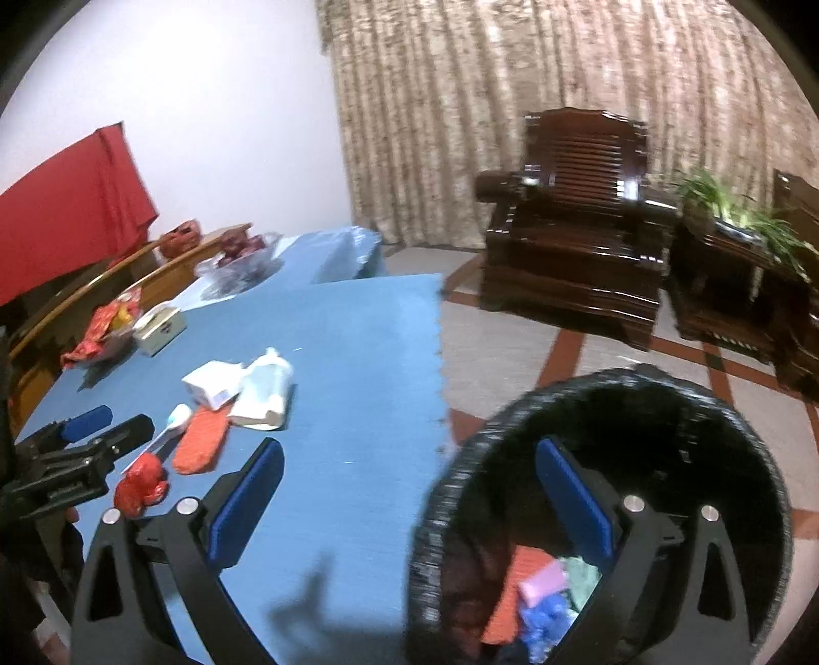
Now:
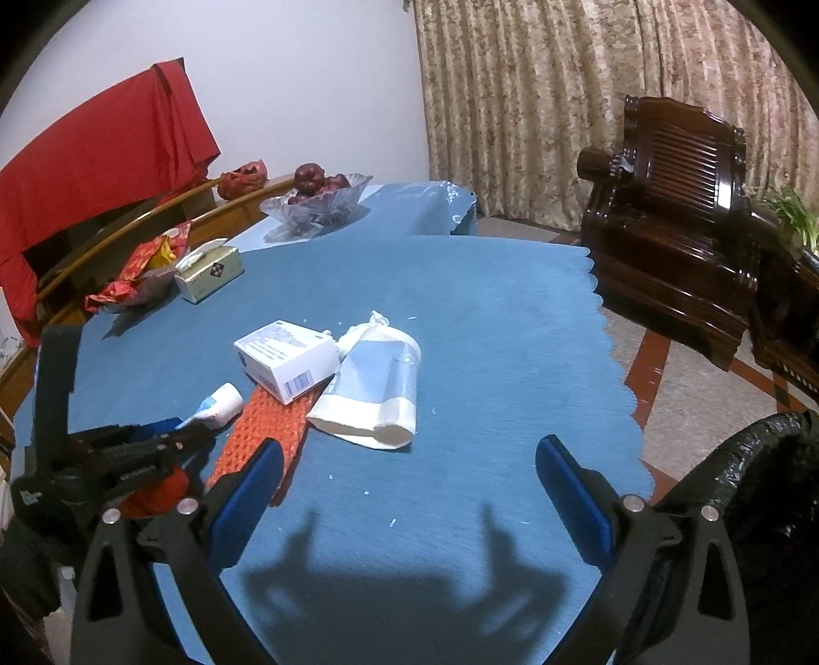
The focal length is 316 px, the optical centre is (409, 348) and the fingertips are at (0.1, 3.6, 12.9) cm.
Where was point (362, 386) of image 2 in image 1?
[256, 393]
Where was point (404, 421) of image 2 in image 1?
[277, 409]
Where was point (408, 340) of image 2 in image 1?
[282, 363]
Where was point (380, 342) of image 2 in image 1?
[264, 366]
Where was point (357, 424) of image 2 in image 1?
[255, 416]
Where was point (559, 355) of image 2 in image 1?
[394, 360]
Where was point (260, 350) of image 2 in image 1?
[199, 380]
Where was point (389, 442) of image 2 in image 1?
[272, 424]
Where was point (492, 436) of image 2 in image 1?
[337, 415]
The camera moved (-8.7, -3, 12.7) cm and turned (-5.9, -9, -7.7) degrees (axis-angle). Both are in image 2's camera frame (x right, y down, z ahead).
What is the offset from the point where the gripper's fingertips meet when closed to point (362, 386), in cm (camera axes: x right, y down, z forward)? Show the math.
Same point in image 1: (256, 393)
Lens distortion: too large to triangulate
Depth by eye ≈ 21.3 cm
Right of the camera = (x − centre x) × depth ÷ focal length = (362 − 409) × 21.3 ÷ 316 = -3.2 cm
Down from the camera = (y − centre y) × depth ÷ focal length = (386 − 348) × 21.3 ÷ 316 = 2.6 cm
Offset = (right, down, depth) − fingertips = (-3.2, 2.6, 21.3) − (0.1, 3.6, 12.9) = (-3.3, -1.0, 8.4) cm
Is that point where the fingertips would close? no
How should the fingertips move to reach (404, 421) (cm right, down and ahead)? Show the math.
Same point in image 1: (277, 409)
Lens distortion: too large to triangulate
Depth by eye ≈ 18.1 cm
Right of the camera = (x − centre x) × depth ÷ focal length = (404 − 409) × 18.1 ÷ 316 = -0.3 cm
Down from the camera = (y − centre y) × depth ÷ focal length = (421 − 348) × 18.1 ÷ 316 = 4.2 cm
Offset = (right, down, depth) − fingertips = (-0.3, 4.2, 18.1) − (0.1, 3.6, 12.9) = (-0.4, 0.6, 5.2) cm
Is that point where the fingertips would close? no
